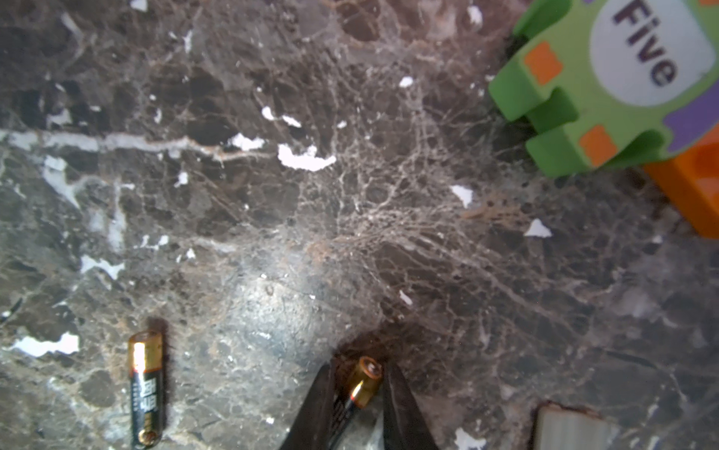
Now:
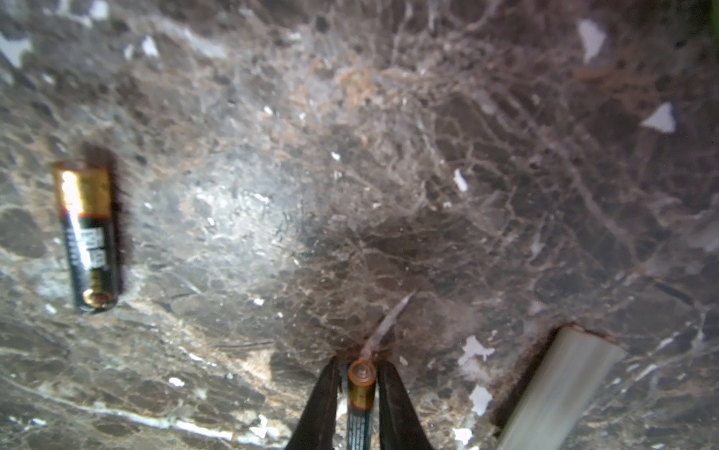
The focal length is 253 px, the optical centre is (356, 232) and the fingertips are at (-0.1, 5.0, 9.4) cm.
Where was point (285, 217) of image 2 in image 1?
[283, 346]
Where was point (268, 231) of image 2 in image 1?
[272, 359]
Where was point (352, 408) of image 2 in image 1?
out of view
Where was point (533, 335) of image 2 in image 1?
[517, 419]
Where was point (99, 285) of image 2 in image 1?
[150, 425]
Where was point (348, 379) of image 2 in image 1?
out of view
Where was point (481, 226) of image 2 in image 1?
[432, 328]
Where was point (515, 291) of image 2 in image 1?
[482, 379]
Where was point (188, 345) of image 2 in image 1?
out of view
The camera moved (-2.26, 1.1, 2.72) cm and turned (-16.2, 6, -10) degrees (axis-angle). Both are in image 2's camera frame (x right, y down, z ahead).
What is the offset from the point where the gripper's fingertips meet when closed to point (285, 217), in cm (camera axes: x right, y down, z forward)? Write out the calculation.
In image 1: (283, 346)
Lens distortion: small, but non-square pixels can throw off triangulation
Depth by eye ≈ 7.5 cm
Right of the camera = (x - centre x) · depth / focal length = (285 - 356) · 7.5 / 253 = -2.1 cm
Down from the camera = (y - centre y) · depth / focal length = (217 - 232) · 7.5 / 253 = -0.4 cm
From the fingertips = (right, down, depth) - fingertips = (-2.1, -0.4, 7.5) - (-0.1, 5.0, 9.4) = (-2.0, -5.4, -1.9) cm
Between the fingers? no
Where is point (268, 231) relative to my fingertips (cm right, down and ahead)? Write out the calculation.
In image 1: (272, 359)
Lens distortion: small, but non-square pixels can throw off triangulation
Depth by eye ≈ 7.7 cm
Right of the camera = (x - centre x) · depth / focal length = (268 - 356) · 7.7 / 253 = -2.7 cm
Down from the camera = (y - centre y) · depth / focal length = (231 - 232) · 7.7 / 253 = 0.0 cm
From the fingertips = (right, down, depth) - fingertips = (-2.7, 0.0, 7.7) - (-0.1, 5.0, 9.4) = (-2.6, -5.0, -1.7) cm
Between the fingers? no
